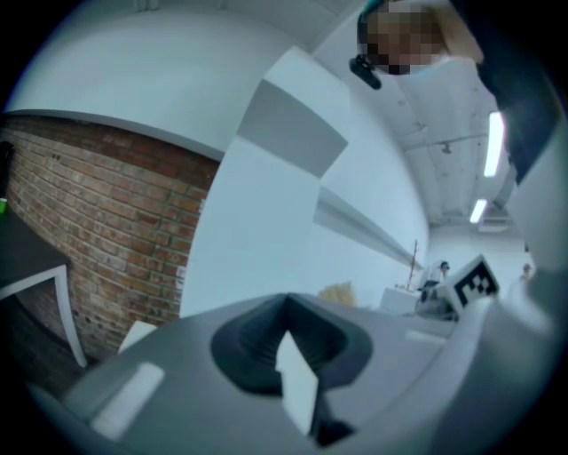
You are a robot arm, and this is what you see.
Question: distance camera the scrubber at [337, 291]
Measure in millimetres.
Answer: 158

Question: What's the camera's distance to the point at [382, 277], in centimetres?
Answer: 133.9

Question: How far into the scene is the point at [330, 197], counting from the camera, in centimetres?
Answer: 74.6

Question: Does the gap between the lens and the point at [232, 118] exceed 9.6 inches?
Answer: yep

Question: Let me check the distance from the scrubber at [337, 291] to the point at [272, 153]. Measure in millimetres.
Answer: 501

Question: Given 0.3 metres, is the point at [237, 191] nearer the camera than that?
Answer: nope

